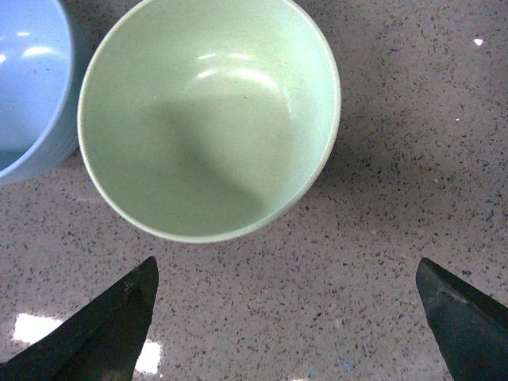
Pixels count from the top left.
Question: If the camera pans left, will the blue bowl at (28, 79) drift toward the middle of the frame?
Answer: Yes.

Question: If the robot shifts sideways to the camera's left, does it go away from or toward the blue bowl at (28, 79)?
Answer: Toward.

